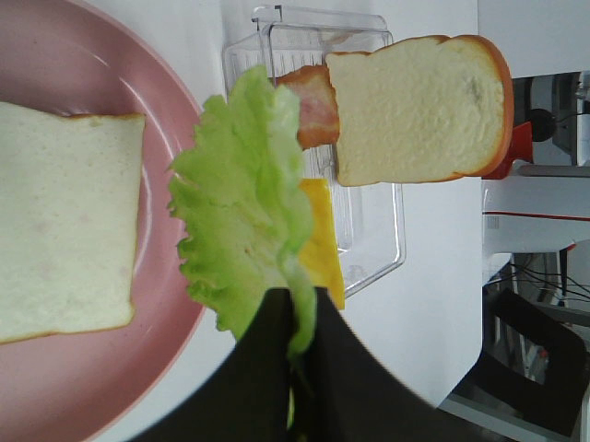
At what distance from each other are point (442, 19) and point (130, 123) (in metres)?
0.402

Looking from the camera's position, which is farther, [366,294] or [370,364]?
[366,294]

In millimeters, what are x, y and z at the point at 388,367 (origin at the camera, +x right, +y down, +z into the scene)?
(100, 175, 478)

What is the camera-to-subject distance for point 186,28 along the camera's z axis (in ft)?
0.920

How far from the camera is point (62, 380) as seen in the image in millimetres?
228

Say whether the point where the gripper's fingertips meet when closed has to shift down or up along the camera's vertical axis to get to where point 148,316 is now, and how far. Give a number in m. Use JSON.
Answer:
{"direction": "down", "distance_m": 0.035}

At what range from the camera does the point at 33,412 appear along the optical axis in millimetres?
216

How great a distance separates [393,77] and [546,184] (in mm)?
1579

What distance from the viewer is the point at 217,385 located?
0.245 feet

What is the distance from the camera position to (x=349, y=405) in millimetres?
68

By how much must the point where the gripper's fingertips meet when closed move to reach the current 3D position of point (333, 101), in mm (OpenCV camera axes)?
(20, -82, 109)

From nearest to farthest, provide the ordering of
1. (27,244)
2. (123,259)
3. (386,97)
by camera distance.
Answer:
(27,244) → (123,259) → (386,97)

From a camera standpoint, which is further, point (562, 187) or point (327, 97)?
point (562, 187)

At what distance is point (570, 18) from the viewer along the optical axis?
52.2 cm

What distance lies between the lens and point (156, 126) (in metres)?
0.252

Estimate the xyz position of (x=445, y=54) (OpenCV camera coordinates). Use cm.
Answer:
(10.2, -9.8, 30.7)

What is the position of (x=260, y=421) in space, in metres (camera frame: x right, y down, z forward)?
(-0.005, 0.030, 0.063)

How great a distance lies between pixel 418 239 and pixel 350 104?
0.211 metres

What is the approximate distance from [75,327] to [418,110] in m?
0.253

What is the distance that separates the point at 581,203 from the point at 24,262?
1.791m

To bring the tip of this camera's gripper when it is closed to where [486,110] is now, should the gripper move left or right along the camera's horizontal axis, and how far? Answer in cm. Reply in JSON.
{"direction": "right", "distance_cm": 12.6}

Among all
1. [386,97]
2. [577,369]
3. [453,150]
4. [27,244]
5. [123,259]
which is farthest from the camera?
[577,369]

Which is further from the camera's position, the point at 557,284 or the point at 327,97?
the point at 557,284

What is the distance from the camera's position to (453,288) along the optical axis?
577 millimetres

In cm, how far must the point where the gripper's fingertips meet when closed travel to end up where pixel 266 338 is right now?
3.2

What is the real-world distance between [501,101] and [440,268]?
0.969 ft

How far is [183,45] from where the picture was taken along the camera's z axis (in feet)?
0.918
